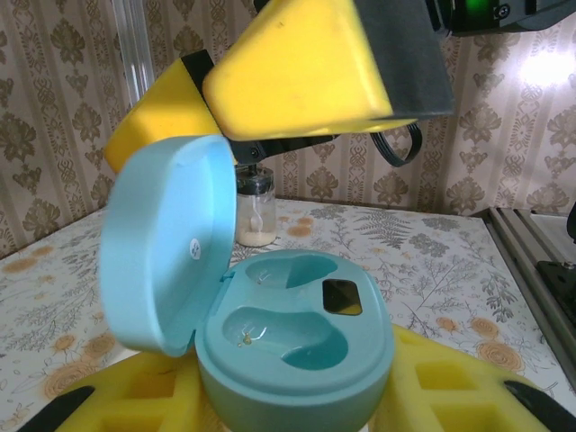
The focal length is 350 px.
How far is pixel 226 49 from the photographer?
2.254 feet

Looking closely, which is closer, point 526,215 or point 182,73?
point 182,73

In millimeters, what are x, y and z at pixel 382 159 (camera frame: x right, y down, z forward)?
(179, -112, 691)

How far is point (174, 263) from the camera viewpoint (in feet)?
0.236

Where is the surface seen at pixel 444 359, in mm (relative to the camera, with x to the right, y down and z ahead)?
(30, 28, 67)

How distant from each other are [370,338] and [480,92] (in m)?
0.662

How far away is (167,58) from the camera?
727 mm

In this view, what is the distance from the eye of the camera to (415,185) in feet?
2.276

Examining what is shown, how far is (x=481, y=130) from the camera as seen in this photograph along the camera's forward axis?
62.2cm

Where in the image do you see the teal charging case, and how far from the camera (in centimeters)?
[297, 359], 6.9 centimeters

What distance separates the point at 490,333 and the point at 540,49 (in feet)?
1.551

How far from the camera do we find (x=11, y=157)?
523mm

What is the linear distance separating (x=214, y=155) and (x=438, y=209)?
0.689 meters

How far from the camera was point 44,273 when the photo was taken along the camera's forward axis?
473 mm

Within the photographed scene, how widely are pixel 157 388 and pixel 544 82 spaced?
71.6 centimetres

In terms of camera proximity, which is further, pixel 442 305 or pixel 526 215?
pixel 526 215

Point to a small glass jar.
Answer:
(256, 212)

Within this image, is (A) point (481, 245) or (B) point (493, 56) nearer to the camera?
(A) point (481, 245)

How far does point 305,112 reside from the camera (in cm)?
7.7
